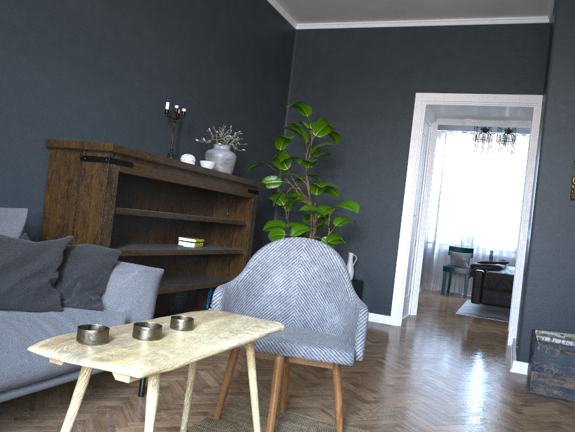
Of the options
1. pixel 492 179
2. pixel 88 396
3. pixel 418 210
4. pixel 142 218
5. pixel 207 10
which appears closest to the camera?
pixel 88 396

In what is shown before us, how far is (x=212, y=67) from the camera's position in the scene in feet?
14.9

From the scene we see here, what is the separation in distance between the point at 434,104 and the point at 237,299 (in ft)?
12.2

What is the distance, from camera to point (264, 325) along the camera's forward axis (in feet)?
5.74

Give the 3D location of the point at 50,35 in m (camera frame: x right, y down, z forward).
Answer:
(-1.27, -0.97, 3.00)

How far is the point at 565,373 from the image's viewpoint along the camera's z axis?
338 centimetres

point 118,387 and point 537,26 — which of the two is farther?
point 537,26

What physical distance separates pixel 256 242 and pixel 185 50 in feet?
7.12

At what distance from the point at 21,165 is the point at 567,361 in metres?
3.30

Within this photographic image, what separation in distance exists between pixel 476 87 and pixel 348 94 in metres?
1.25

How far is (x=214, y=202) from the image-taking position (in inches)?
186

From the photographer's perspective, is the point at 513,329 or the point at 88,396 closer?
the point at 88,396

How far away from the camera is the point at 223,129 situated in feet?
14.4

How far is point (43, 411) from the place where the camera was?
7.44ft

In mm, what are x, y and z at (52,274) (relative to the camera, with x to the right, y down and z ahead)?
(-932, 233, 2219)

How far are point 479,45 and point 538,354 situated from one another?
3.11m

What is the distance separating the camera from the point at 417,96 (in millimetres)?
5490

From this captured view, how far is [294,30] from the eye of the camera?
6.01 metres

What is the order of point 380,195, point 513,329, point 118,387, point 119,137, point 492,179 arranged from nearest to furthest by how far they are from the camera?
point 118,387
point 119,137
point 513,329
point 380,195
point 492,179

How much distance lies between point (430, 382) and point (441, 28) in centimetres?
355

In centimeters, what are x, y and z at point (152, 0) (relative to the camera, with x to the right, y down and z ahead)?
(-91, -144, 376)

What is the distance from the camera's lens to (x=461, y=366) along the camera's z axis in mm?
3977

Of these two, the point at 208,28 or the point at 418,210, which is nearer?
the point at 208,28
